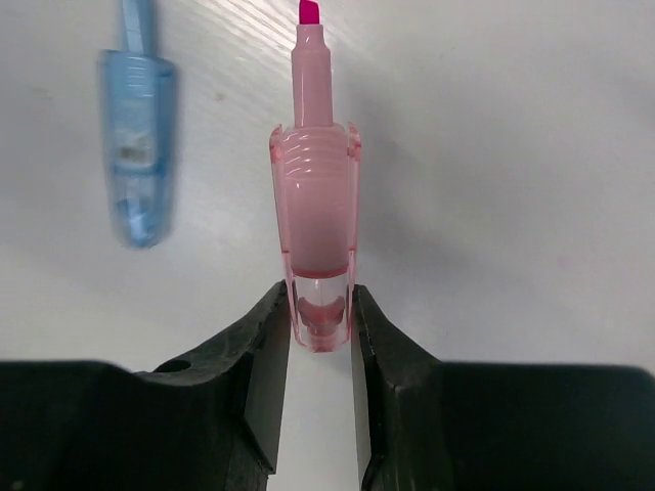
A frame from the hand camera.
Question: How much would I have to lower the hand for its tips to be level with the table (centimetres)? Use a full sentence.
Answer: The tool tip's height over the table is 5.4 centimeters.

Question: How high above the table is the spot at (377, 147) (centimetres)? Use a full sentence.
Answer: Measured up from the table, the spot at (377, 147) is at 0.0 centimeters.

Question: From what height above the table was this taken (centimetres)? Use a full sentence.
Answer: The camera is 18.6 centimeters above the table.

